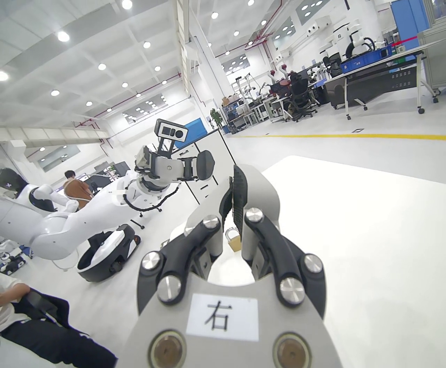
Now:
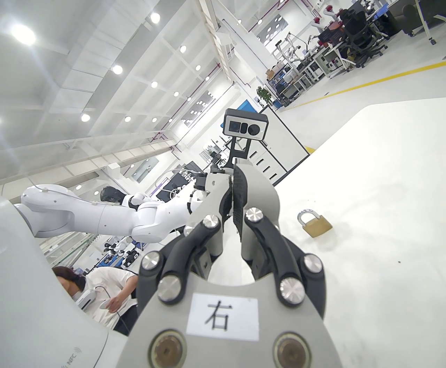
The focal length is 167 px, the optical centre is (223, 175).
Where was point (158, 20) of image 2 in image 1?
[129, 7]
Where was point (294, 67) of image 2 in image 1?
[247, 103]
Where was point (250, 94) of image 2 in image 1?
[203, 112]
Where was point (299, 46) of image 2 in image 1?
[254, 88]
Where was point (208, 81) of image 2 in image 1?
[164, 85]
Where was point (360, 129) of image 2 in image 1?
[280, 171]
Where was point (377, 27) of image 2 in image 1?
[314, 94]
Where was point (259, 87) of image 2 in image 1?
[213, 109]
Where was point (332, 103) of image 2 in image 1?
[269, 143]
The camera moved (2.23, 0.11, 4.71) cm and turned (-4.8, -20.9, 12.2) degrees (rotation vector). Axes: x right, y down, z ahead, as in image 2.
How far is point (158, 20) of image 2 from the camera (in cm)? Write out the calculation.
Match in image 1: (129, 7)
Lens distortion: too large to triangulate
Estimated depth ≈ 321.7 cm
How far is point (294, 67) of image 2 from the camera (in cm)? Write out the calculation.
Match in image 1: (247, 103)
Lens distortion: small
With the camera's turn undone = (247, 103) rotated by (4.8, 20.9, -12.2) degrees = (297, 65)
Disparity in x = 297 − 294 = 3 px, too small to triangulate
Estimated depth ≈ 540.2 cm
